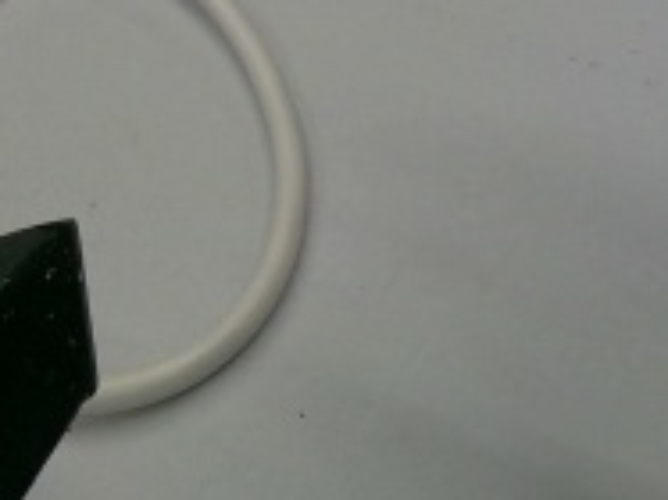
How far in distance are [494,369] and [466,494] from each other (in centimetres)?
2.5

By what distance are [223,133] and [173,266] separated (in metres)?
0.040

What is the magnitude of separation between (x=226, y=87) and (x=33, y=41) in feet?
0.209

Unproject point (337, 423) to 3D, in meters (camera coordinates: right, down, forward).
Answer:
(0.001, 0.032, 0.145)

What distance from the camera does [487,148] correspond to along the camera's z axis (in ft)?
0.598

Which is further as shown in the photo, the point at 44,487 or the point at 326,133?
the point at 326,133

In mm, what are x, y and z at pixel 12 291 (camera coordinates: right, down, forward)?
(-32, 4, 79)

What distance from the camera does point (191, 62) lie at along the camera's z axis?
21.2cm

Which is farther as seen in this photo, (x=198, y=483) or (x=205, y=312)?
(x=205, y=312)

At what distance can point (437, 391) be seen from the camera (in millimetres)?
147

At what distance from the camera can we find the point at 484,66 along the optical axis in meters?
0.200

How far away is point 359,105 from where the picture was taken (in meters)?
0.195

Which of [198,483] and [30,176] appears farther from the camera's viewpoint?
[30,176]

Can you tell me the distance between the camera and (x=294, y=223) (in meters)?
0.171

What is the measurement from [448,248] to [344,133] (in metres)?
0.043

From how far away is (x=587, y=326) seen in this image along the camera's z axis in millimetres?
151

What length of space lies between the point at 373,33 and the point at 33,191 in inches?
3.82

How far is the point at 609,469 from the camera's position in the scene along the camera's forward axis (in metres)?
0.135

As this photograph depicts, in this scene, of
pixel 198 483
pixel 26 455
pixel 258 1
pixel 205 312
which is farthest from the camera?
pixel 258 1

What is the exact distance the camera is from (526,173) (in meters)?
0.177

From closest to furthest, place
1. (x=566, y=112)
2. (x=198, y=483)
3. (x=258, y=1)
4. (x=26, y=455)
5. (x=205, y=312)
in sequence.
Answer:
(x=26, y=455)
(x=198, y=483)
(x=205, y=312)
(x=566, y=112)
(x=258, y=1)

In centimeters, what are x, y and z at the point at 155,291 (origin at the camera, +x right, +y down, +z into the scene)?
(-3.7, 0.8, 16.8)

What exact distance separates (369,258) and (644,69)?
9.1 centimetres
